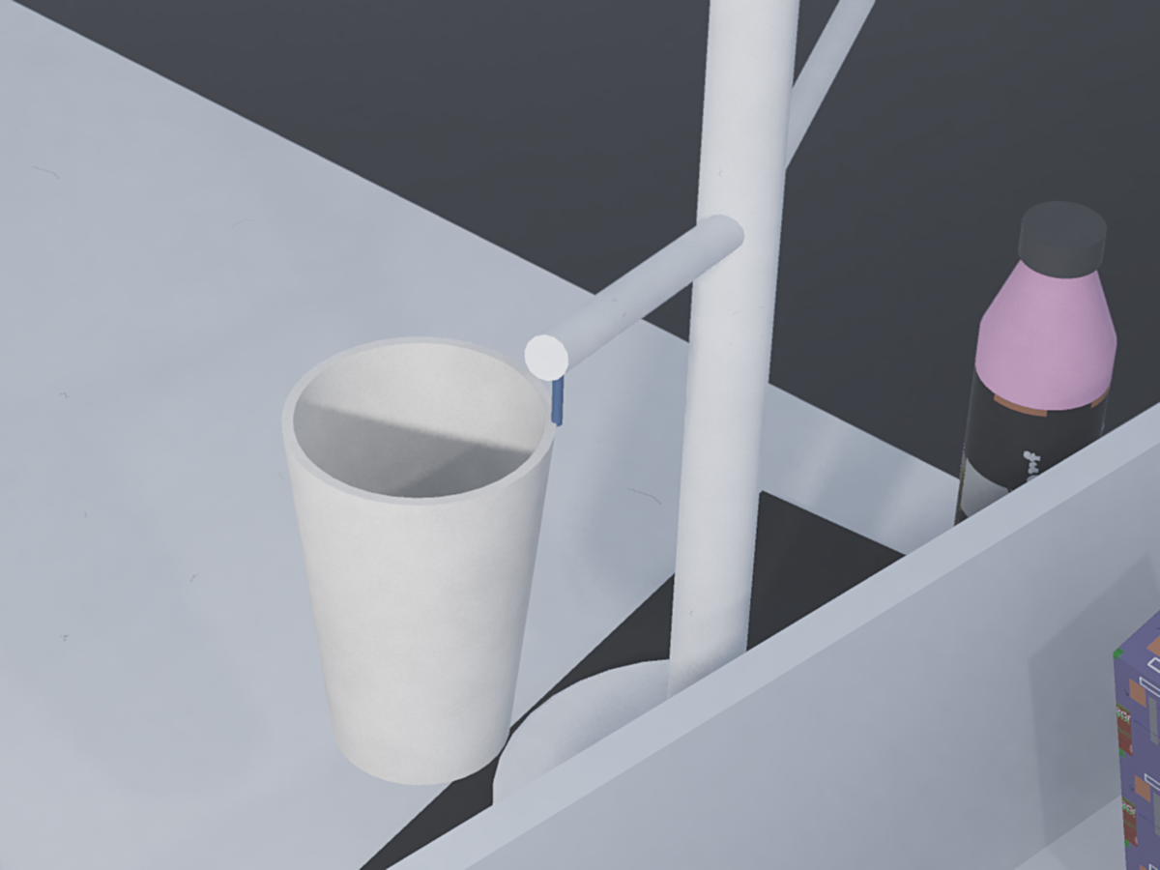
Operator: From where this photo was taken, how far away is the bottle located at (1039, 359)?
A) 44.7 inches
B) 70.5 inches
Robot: A
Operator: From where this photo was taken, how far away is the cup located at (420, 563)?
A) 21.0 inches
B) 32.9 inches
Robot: B
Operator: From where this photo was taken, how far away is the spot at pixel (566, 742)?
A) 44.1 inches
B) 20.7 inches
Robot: A
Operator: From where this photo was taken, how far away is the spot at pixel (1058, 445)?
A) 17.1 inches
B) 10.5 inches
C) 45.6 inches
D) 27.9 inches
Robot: C
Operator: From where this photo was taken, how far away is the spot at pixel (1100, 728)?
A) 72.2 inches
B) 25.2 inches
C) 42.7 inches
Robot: C
